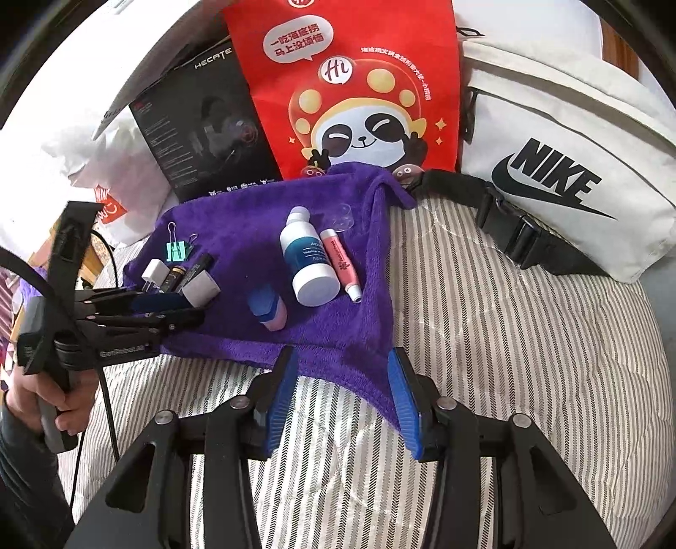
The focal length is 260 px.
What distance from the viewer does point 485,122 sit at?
0.666 feet

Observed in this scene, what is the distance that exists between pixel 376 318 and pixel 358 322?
1.2cm

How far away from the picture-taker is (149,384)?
0.201m

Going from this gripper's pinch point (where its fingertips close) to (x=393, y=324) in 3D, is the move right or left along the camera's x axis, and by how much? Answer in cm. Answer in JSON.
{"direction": "right", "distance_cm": 3.8}

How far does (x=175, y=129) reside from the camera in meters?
0.261

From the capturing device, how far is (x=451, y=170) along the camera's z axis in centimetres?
27.3

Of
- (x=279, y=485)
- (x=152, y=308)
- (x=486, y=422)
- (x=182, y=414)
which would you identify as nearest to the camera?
(x=486, y=422)

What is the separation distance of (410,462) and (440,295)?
5.18 inches

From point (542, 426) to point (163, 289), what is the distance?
0.393 metres

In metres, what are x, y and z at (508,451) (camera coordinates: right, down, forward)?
(0.050, 0.049, 0.055)

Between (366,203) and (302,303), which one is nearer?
(302,303)

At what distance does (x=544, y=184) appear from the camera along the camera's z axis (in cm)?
18.1

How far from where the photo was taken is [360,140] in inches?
10.09

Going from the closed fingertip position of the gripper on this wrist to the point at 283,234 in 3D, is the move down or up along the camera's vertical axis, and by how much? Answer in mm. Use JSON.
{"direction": "up", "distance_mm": 85}

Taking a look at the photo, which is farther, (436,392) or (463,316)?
(463,316)

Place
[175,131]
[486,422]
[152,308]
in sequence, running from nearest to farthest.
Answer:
[486,422] → [152,308] → [175,131]

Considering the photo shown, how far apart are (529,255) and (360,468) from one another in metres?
0.218

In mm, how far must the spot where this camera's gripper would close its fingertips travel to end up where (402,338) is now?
73

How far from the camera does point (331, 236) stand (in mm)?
244

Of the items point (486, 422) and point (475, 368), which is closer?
point (486, 422)

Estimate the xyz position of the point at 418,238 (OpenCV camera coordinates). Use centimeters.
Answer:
(7.4, -4.7, 24.6)

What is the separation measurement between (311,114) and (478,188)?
20.0 centimetres

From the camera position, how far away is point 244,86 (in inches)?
8.72

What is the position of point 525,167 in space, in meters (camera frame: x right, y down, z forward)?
(0.181, -0.118, 0.190)

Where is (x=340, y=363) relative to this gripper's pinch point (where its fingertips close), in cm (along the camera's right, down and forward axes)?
(-0.3, 0.9, 2.1)

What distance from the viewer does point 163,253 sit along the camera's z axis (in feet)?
1.016

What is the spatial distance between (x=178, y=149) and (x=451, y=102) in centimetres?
37.0
